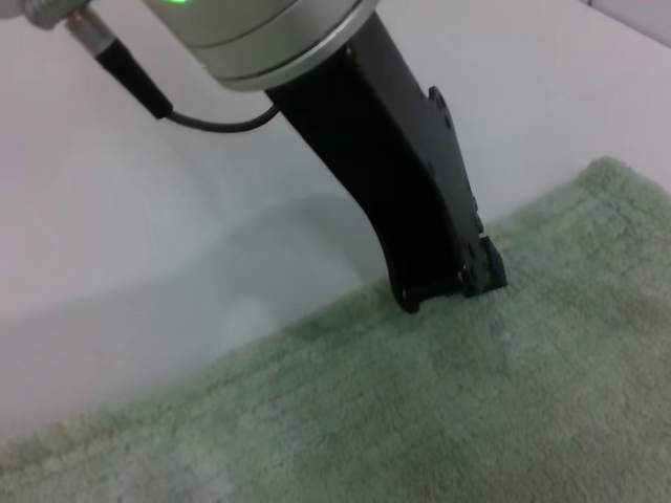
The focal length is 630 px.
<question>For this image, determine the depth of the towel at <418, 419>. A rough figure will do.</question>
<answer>23 cm</answer>
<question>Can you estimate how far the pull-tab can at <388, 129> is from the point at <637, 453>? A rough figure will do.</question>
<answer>no pull-tab can in this image</answer>
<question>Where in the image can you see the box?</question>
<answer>not in frame</answer>
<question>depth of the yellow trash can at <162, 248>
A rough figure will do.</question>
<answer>no yellow trash can in this image</answer>
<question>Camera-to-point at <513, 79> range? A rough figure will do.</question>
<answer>40 cm</answer>
